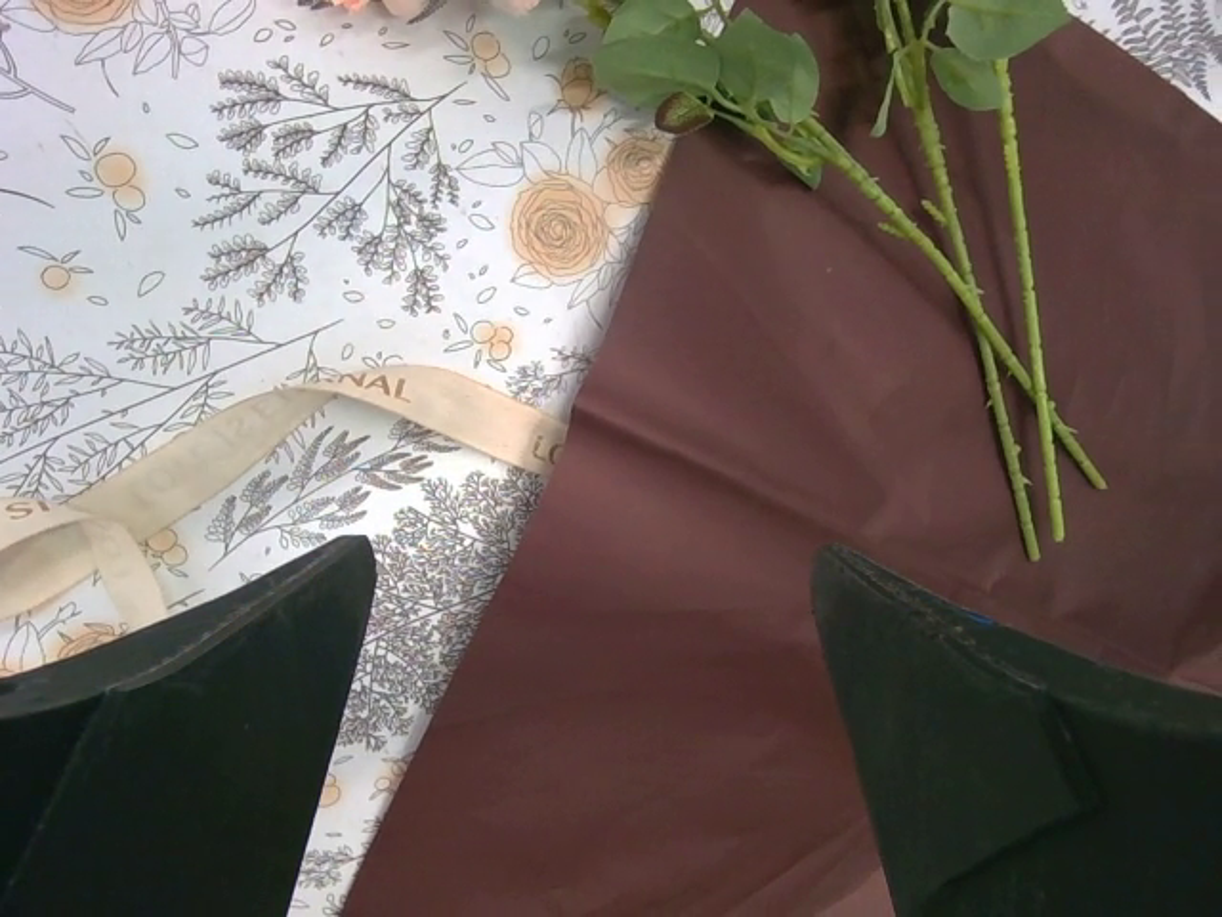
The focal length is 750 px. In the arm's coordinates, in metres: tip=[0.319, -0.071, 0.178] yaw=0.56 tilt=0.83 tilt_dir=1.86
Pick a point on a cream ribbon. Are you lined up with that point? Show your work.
Cream ribbon: at (52, 543)
Where the gripper would land if it went straight down: (485, 477)
Gap right in the image ≈ -0.151 m
Gap up in the image ≈ -0.019 m
Image right, in the arm's axes = (cos(yaw), sin(yaw)) = (cos(0.56), sin(0.56)) = (0.847, 0.531)
Image up, in the arm's axes = (-sin(yaw), cos(yaw)) = (-0.531, 0.847)
Move = gap right × image right + gap up × image up = -0.151 × (0.847, 0.531) + (-0.019) × (-0.531, 0.847) = (-0.118, -0.096) m
New position = tip + move = (0.319, -0.071) + (-0.118, -0.096) = (0.201, -0.167) m
Length of the move = √((-0.118)² + (-0.096)²) = 0.152 m
Lined up (within 0.02 m)? 0.152 ≥ 0.02, so no
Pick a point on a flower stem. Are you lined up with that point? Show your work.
Flower stem: at (1007, 119)
Where the gripper would land if it went straight down: (485, 477)
Gap right in the image ≈ 0.217 m
Gap up in the image ≈ 0.151 m
Image right, in the arm's axes = (cos(yaw), sin(yaw)) = (cos(0.56), sin(0.56)) = (0.847, 0.531)
Image up, in the arm's axes = (-sin(yaw), cos(yaw)) = (-0.531, 0.847)
Move = gap right × image right + gap up × image up = 0.217 × (0.847, 0.531) + 0.151 × (-0.531, 0.847) = (0.104, 0.243) m
New position = tip + move = (0.319, -0.071) + (0.104, 0.243) = (0.423, 0.172) m
Length of the move = √(0.104² + 0.243²) = 0.264 m
Lined up (within 0.02 m)? 0.264 ≥ 0.02, so no
